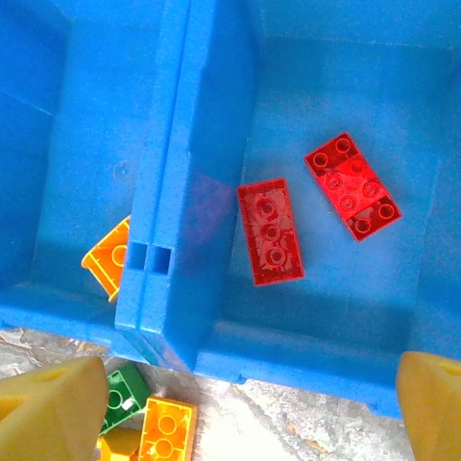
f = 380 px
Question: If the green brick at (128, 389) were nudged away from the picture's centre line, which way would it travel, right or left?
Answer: left

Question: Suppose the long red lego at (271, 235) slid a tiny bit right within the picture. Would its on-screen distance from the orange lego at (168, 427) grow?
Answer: yes

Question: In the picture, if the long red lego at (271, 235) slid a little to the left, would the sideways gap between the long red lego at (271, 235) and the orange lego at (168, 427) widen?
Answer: no

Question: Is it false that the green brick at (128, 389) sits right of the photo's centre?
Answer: yes

